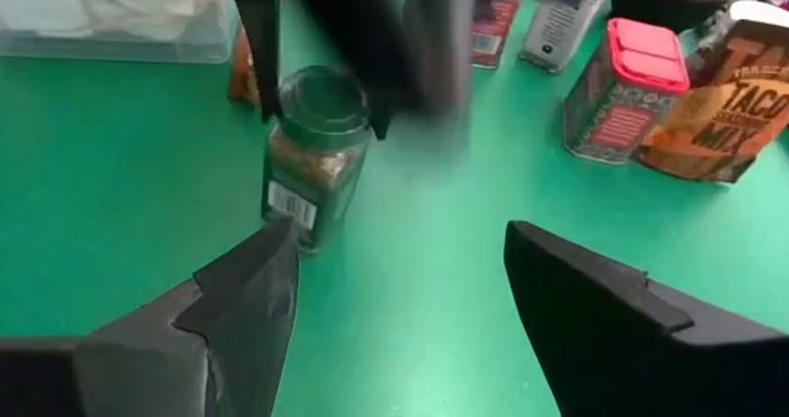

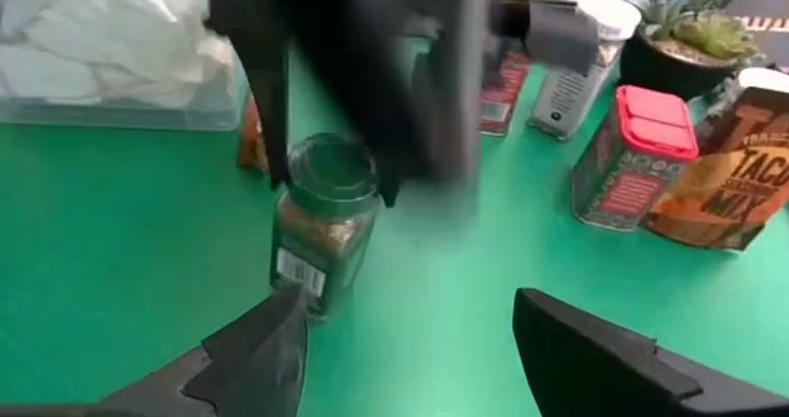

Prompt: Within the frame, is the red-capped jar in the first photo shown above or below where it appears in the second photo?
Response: above

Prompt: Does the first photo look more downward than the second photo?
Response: yes

